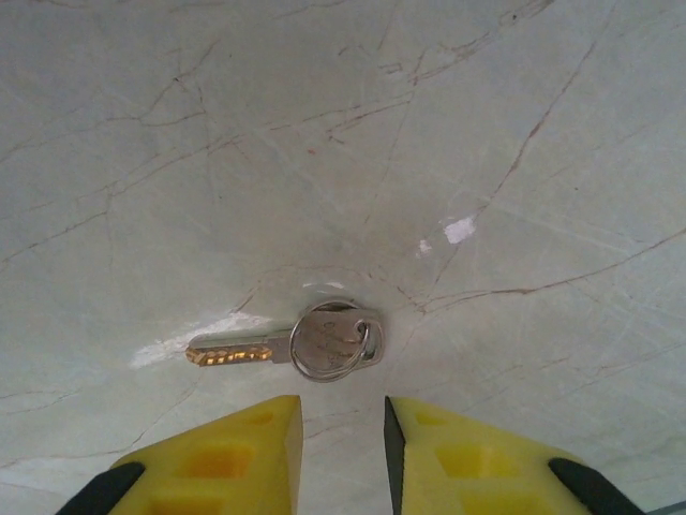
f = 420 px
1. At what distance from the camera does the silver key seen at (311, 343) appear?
0.112m
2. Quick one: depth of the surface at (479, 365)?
0.122m
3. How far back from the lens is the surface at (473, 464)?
0.072m
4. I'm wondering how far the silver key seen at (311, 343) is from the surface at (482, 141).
0.066m
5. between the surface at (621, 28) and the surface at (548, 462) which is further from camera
the surface at (621, 28)
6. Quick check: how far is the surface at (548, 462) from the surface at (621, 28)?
0.087m
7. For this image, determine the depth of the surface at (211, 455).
0.071m
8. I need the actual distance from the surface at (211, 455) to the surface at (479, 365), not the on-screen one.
0.081m
